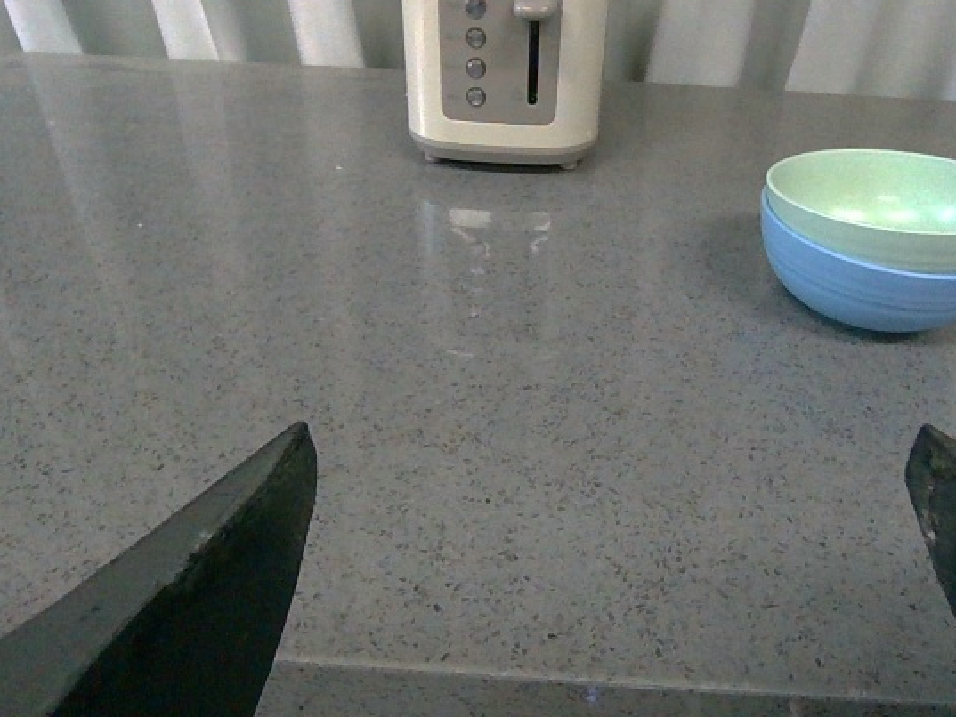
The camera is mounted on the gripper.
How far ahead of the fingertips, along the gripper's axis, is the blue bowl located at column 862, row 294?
22.6 centimeters.
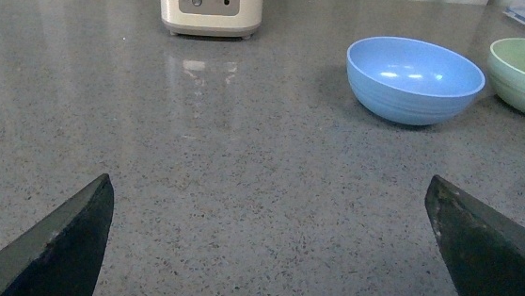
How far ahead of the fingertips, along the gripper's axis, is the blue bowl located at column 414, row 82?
31.2 centimeters.
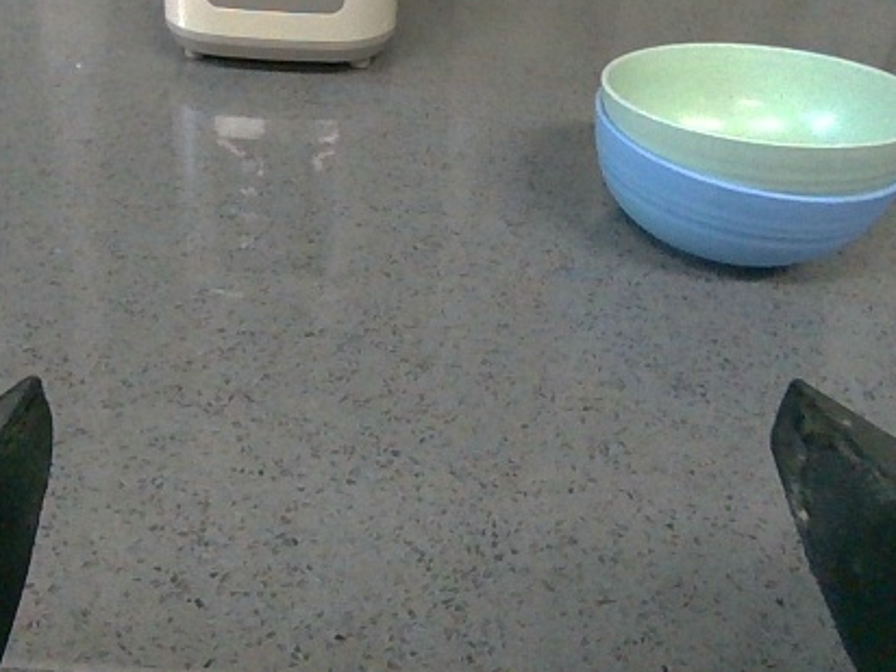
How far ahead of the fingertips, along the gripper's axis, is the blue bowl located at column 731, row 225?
22.4 centimeters.
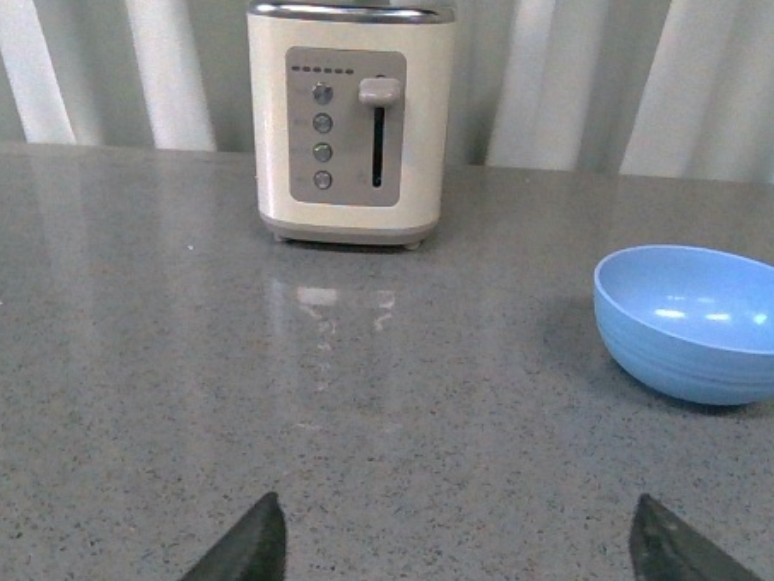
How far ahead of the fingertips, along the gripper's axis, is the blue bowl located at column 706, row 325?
31.5 centimeters.
